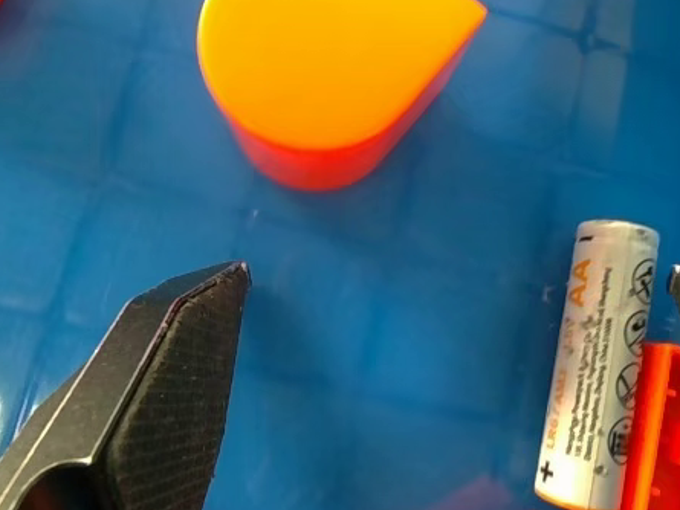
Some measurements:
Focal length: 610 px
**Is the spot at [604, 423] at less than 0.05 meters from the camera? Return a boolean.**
false

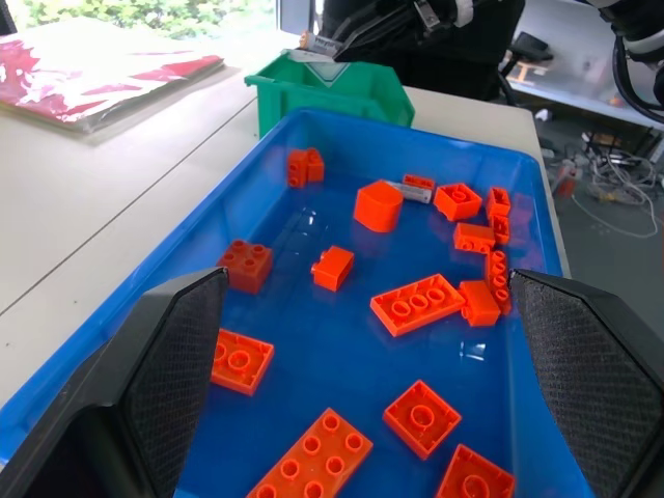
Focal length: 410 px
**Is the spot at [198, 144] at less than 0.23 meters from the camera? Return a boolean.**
false

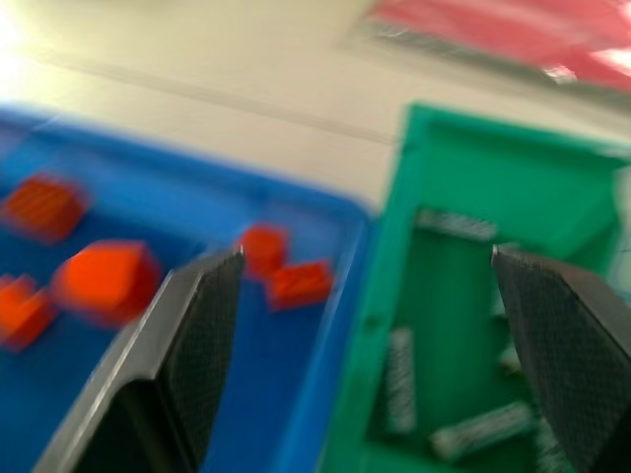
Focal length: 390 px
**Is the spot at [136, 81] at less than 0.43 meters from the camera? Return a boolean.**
true

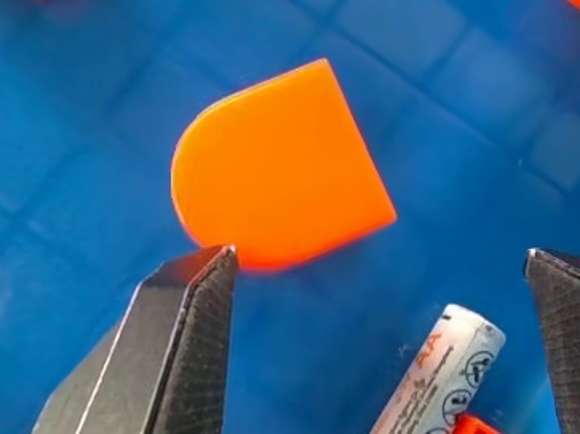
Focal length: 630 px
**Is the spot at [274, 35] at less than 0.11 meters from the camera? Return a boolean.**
false

